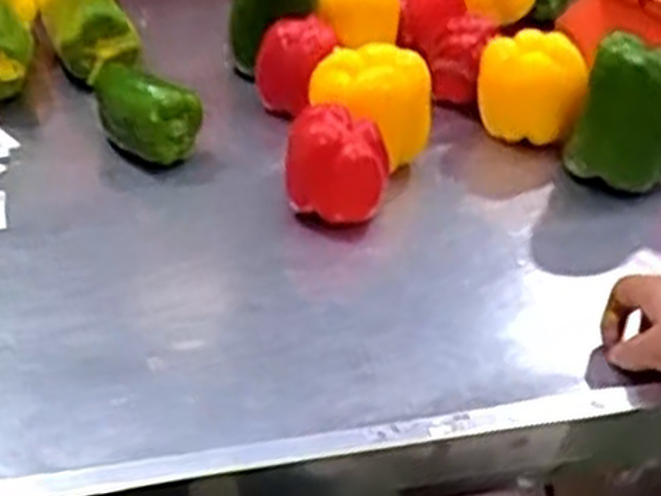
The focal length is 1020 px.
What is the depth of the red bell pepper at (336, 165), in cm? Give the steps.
Endpoints: (336, 105), (336, 226)
True size ≈ 9.8 cm
Size in pixels = 226 - 105 = 121 px
Depth = focal length × true size / size in pixels = 1020 × 9.8 / 121 = 82.6 cm
